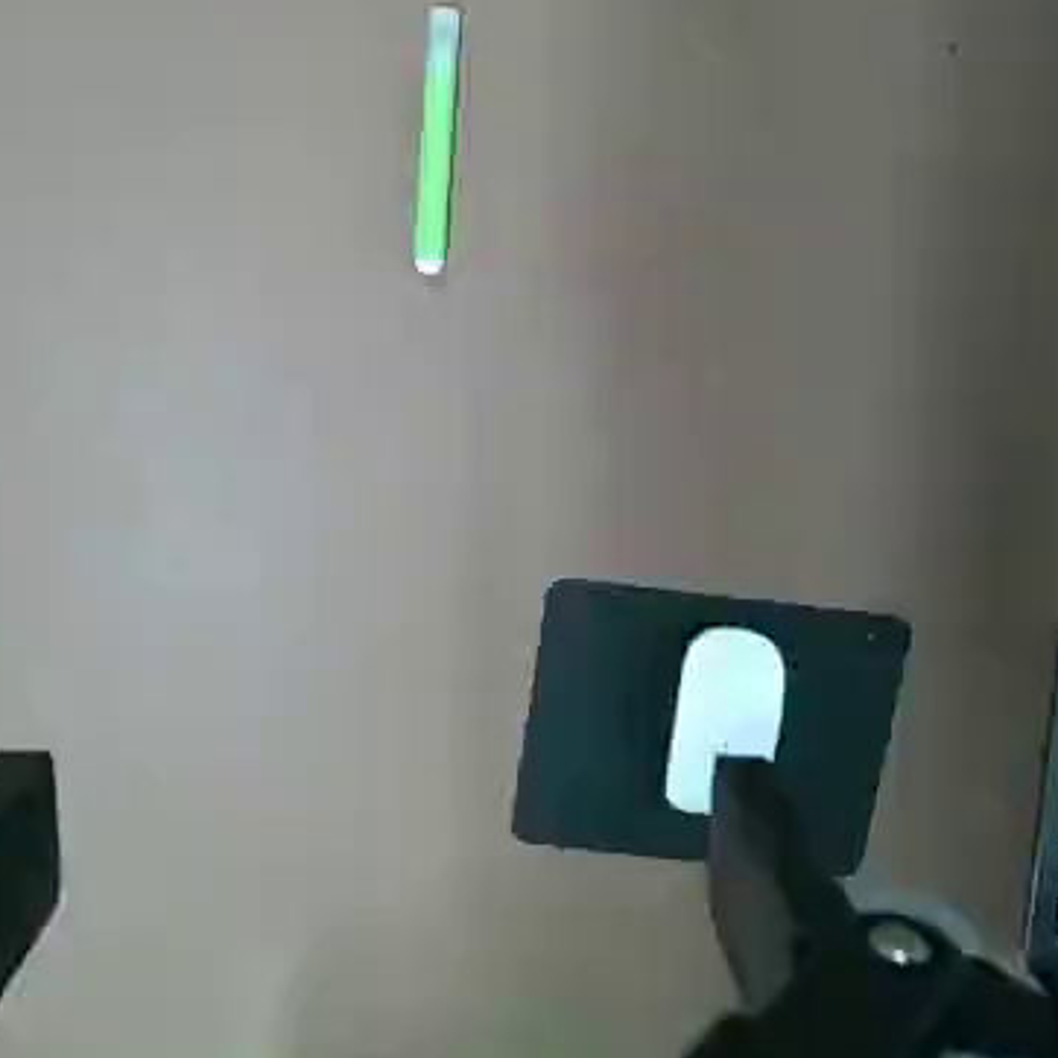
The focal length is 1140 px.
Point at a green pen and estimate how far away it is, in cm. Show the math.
Position in the image: (442, 21)
Endpoints: (428, 276), (447, 7)
Size in the image = √((447 - 428)² + (276 - 7)²) = 270 px
Real size ≈ 13.6 cm
Distance = focal length · real size / size in the image = 1140 · 13.6 / 270 = 57.4 cm
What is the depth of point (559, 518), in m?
0.625
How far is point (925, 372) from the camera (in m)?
0.611
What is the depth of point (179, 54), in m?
0.578
